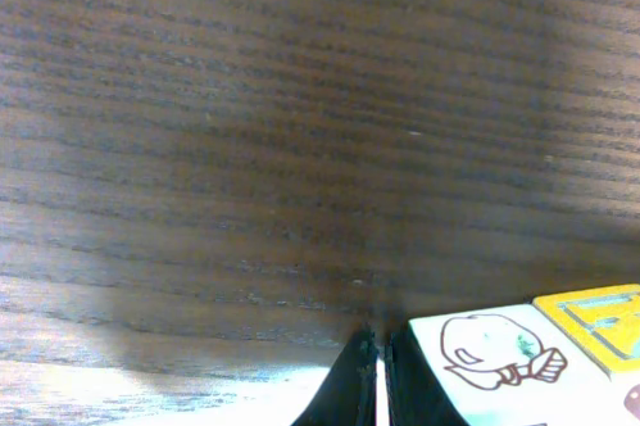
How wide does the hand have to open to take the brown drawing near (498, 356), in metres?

0.024 metres

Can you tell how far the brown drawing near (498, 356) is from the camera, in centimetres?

8.6 centimetres

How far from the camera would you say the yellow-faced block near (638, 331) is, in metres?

0.089 metres

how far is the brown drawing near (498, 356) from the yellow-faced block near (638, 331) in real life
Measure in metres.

0.032 metres

